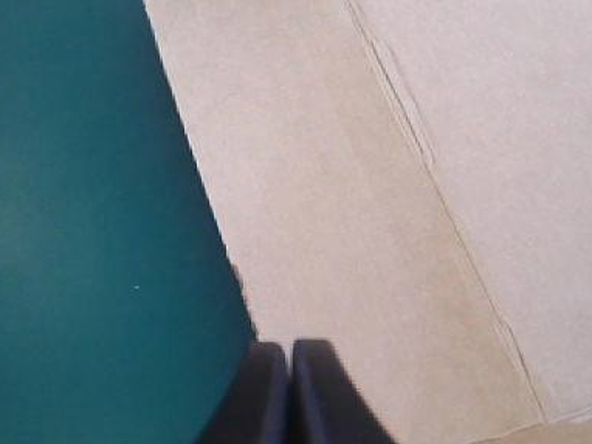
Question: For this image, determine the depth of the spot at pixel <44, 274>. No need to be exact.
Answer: 34 centimeters

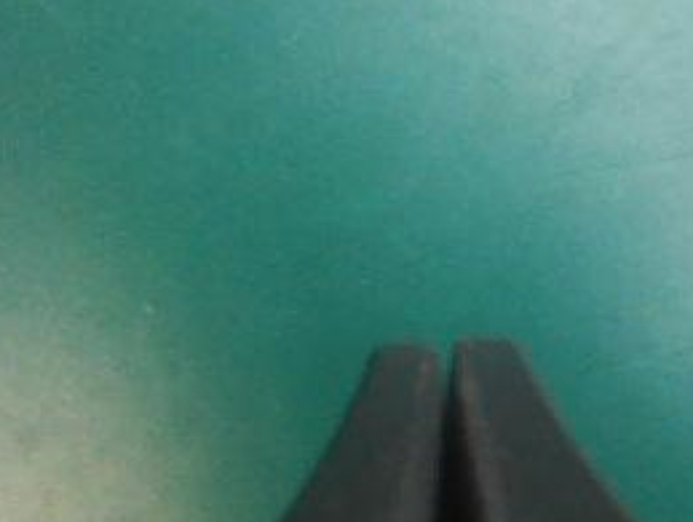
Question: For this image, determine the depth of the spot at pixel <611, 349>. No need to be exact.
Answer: 18 centimeters

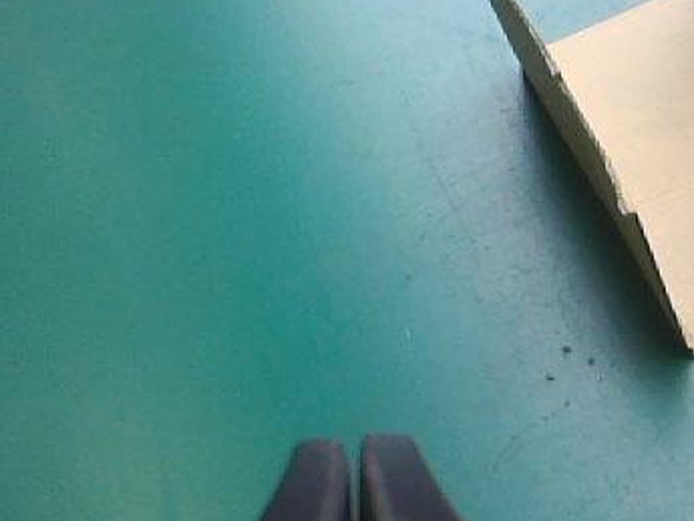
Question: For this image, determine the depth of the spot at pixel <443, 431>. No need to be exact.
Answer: 39 centimeters

